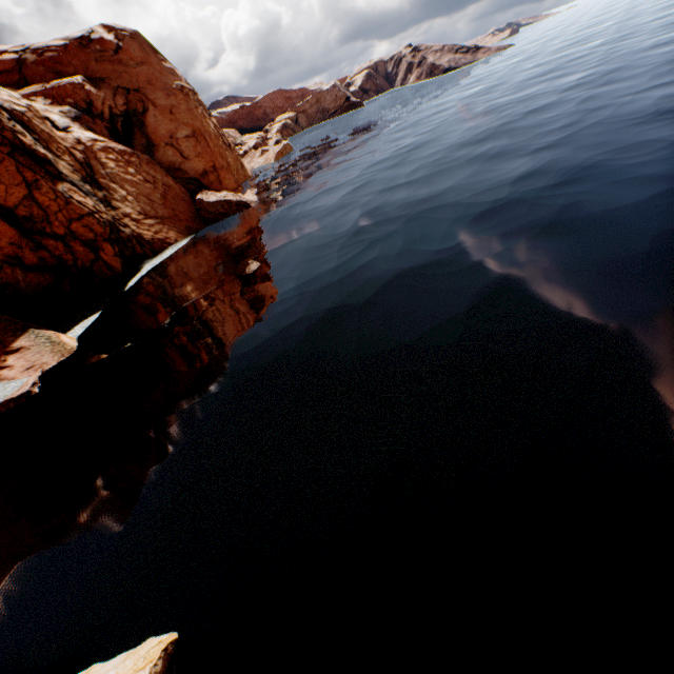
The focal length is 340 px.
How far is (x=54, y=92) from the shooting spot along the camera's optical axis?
3162 cm

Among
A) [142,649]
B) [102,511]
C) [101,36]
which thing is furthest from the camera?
[101,36]

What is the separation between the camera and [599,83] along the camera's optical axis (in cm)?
3067

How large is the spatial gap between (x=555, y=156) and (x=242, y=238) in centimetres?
2166

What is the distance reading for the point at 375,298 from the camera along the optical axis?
13.6 meters

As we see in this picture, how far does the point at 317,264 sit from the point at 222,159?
33603mm

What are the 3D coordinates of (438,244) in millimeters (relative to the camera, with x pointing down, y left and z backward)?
(-4251, -4688, -15547)

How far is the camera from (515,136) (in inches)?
1012

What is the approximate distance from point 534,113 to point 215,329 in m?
33.0

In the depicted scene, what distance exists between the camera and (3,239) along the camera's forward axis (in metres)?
22.1

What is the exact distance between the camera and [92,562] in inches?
321

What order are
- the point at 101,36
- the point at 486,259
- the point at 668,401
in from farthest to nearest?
the point at 101,36
the point at 486,259
the point at 668,401

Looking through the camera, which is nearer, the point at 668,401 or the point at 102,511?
the point at 668,401

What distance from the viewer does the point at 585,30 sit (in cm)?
7438

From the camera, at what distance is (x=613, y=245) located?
11570mm

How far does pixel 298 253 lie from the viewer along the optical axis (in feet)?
66.6

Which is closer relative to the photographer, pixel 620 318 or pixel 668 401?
pixel 668 401

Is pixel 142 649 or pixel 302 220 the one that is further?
pixel 302 220

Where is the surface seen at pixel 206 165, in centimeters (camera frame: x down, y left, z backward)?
(-2074, 1576, -4084)

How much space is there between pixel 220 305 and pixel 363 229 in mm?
9374

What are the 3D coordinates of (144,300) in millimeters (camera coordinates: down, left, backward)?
(-2390, 12645, -22172)

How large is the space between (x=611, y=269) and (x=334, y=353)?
9238 mm

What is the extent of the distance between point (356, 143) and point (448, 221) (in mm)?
36742
